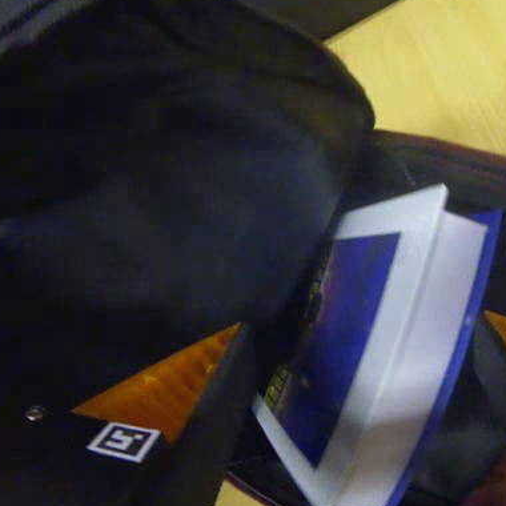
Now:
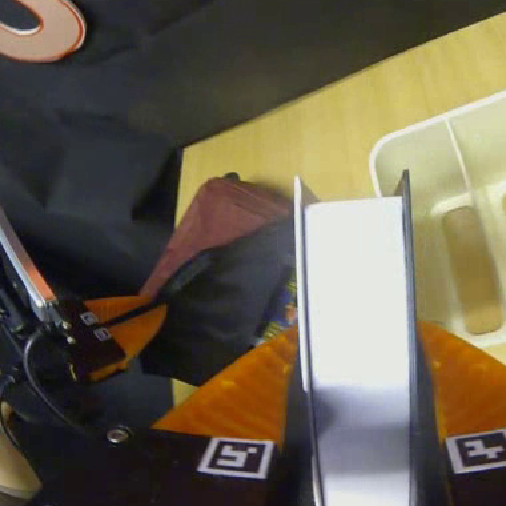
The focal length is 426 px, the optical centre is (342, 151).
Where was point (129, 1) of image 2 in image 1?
out of view
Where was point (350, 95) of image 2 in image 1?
[418, 6]
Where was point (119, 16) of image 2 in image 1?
out of view
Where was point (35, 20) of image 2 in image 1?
out of view
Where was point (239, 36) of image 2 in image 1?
out of view
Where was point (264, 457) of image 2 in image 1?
on the gripper
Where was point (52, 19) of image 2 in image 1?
out of view
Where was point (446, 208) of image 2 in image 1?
out of view
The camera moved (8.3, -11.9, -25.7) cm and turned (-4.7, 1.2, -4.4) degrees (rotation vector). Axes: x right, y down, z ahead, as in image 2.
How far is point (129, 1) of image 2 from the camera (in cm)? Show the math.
Same point in image 1: out of view, so can't triangulate
Estimated depth ≈ 46.4 cm
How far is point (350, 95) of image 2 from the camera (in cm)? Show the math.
Same point in image 1: (418, 6)
Lens distortion: too large to triangulate
Estimated depth ≈ 71.8 cm
